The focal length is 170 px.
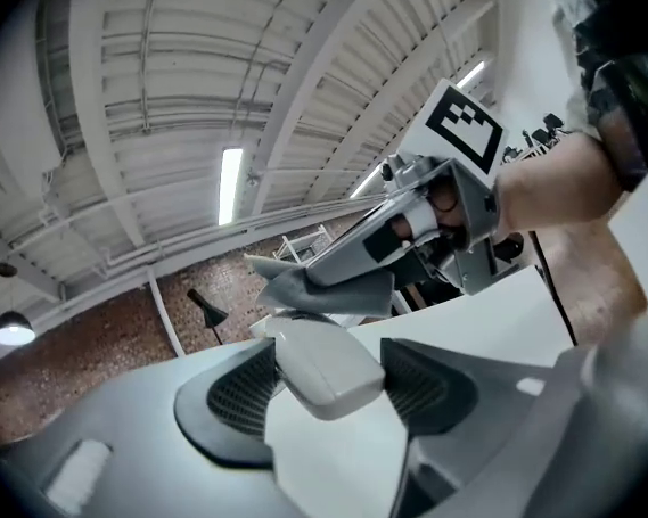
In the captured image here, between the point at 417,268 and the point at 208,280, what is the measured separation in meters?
3.120

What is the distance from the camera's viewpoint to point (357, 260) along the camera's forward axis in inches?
4.59

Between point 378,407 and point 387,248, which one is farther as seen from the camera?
point 378,407

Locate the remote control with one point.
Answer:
[328,369]

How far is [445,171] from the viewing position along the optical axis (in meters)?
0.086

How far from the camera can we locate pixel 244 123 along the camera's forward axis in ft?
5.254

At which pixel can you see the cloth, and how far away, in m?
(321, 290), 0.135 m

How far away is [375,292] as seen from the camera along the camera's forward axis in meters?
0.123

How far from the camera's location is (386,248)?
0.109 m

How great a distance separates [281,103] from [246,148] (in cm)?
76.9

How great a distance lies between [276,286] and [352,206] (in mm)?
5397

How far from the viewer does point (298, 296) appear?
0.452 feet

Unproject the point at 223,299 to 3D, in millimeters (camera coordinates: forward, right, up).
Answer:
(2539, -1628, -674)

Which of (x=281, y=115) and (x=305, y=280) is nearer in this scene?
(x=305, y=280)

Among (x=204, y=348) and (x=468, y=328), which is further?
(x=204, y=348)

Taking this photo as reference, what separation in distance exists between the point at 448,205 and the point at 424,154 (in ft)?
0.143

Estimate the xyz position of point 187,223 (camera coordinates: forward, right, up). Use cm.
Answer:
(238.3, -226.3, 57.9)

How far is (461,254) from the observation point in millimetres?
109

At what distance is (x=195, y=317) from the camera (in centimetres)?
219.8
